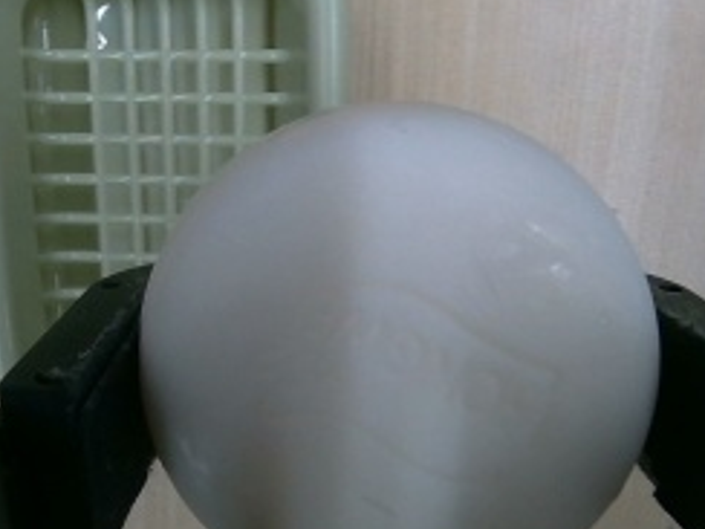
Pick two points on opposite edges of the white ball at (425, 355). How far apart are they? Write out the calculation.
True size ≈ 6.2 cm
Edge pixels: (143, 355), (657, 355)
Size in pixels = 657 − 143 = 514 px
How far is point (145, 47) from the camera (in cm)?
14.8
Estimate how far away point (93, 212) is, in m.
0.159
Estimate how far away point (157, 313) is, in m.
0.076
